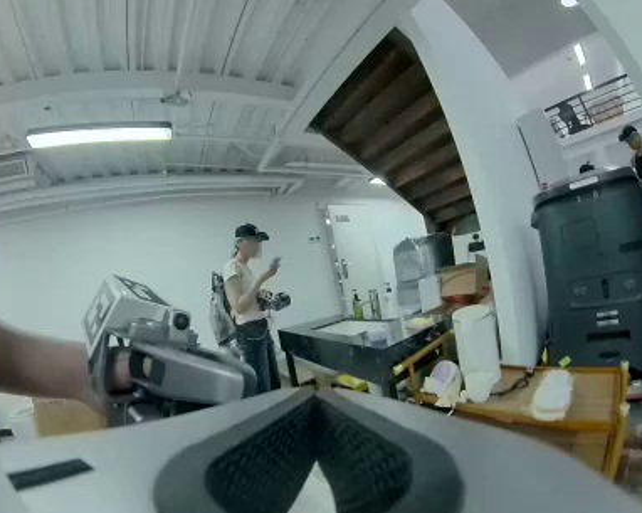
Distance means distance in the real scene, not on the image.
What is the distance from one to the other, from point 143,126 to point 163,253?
1.787 meters

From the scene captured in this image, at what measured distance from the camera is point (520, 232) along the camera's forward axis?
1.225 meters

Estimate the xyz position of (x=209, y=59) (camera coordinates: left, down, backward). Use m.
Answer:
(0.845, -1.506, -1.587)

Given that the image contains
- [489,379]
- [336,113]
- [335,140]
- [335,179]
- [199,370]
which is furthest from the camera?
[335,179]

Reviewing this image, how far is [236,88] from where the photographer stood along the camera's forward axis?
1.808 metres

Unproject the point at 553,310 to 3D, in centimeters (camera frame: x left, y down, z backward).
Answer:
(-113.7, 25.1, -96.9)

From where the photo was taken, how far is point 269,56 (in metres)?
1.710

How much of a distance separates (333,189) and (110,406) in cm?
429.2

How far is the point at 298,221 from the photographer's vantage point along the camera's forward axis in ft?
12.617

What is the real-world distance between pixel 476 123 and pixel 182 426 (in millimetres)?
1663

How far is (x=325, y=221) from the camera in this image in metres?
4.060

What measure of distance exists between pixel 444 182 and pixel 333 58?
1.799 m

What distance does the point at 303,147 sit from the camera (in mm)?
3059

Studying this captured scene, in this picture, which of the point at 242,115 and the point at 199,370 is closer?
the point at 199,370

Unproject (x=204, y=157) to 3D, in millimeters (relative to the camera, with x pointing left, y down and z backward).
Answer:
(1455, -1251, -2932)

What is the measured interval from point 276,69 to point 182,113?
3.176 ft

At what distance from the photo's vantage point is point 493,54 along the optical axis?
7.700ft

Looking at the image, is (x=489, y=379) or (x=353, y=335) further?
(x=353, y=335)

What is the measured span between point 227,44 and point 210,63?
21.3 cm

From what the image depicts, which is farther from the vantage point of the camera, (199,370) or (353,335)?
(353,335)

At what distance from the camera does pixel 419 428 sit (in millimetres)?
72

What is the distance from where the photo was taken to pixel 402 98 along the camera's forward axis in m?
2.058

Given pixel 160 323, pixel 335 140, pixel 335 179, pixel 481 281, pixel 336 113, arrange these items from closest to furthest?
pixel 160 323 < pixel 481 281 < pixel 336 113 < pixel 335 140 < pixel 335 179
